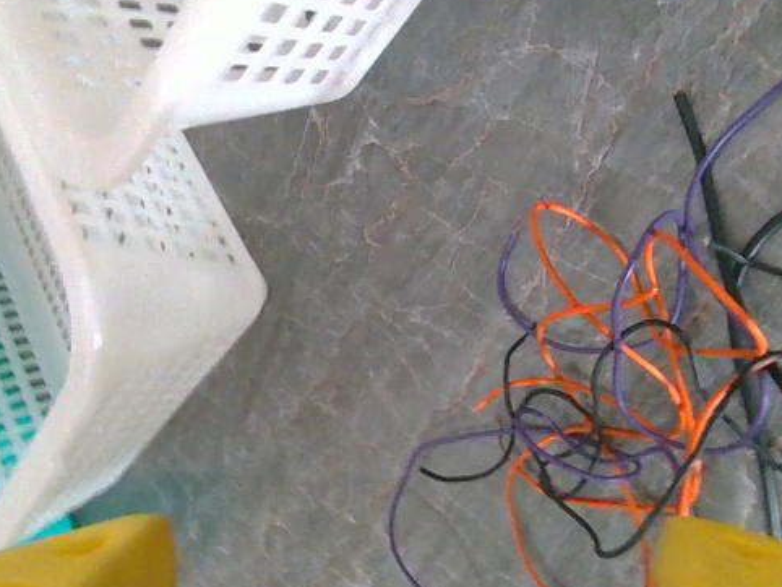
Left or right: which way must the jaws travel to line up with the white basket near 20,377? left
Advance the TCP 16 inches along its approach direction: would it remain short of the white basket near 20,377? nope
